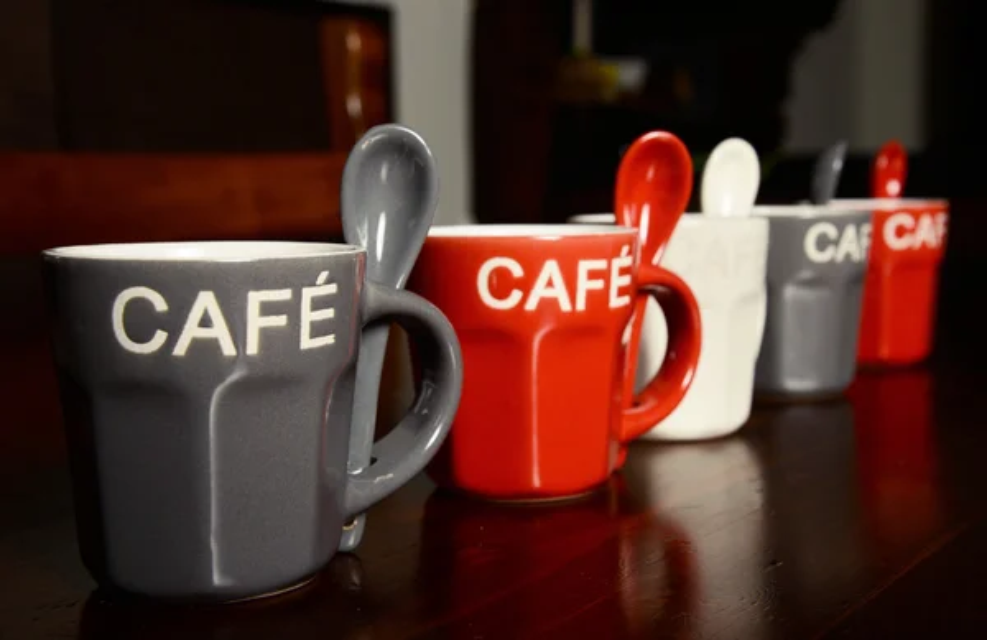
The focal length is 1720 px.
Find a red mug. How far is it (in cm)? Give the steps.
Position in the image: (550, 354)
Edge pixels: (540, 499), (556, 226)
Apparent size = sqrt((556 - 540)^2 + (499 - 226)^2) = 273 px
True size: about 9.5 cm
Depth = focal length * true size / apparent size = 1720 * 9.5 / 273 = 59.9 cm
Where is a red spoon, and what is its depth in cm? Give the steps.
Position in the image: (650, 214)
Edge pixels: (627, 405), (660, 132)
Apparent size = sqrt((660 - 627)^2 + (405 - 132)^2) = 275 px
True size: about 10.4 cm
Depth = focal length * true size / apparent size = 1720 * 10.4 / 275 = 65.0 cm
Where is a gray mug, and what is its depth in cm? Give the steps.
Position in the image: (229, 407)
Edge pixels: (74, 473), (443, 318)
Apparent size = sqrt((443 - 74)^2 + (473 - 318)^2) = 400 px
True size: about 11.6 cm
Depth = focal length * true size / apparent size = 1720 * 11.6 / 400 = 49.9 cm
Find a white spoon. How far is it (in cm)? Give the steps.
Position in the image: (731, 180)
Edge pixels: (721, 216), (741, 139)
Apparent size = sqrt((741 - 721)^2 + (216 - 139)^2) = 80 px
True size: about 3.4 cm
Depth = focal length * true size / apparent size = 1720 * 3.4 / 80 = 73.1 cm
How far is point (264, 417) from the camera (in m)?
0.50
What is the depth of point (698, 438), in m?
0.69
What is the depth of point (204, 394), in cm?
49.5
